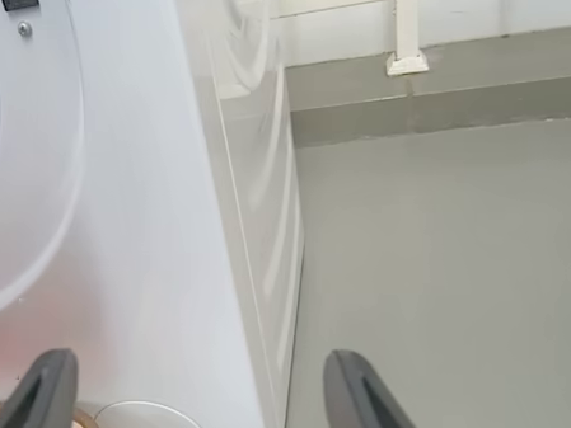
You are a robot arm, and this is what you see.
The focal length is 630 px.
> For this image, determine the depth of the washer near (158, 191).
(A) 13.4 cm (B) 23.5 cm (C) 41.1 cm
C
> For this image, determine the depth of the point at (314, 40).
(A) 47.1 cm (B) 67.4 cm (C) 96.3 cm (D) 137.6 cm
D
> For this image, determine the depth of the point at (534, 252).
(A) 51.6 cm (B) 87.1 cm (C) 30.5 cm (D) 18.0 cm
B
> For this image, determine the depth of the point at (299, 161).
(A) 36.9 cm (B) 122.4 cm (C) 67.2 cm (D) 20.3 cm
B
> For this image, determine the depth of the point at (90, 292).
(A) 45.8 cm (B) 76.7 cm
A
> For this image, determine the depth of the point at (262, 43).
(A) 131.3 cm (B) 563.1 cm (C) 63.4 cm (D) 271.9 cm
C
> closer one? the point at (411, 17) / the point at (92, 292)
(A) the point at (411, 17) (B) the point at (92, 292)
B
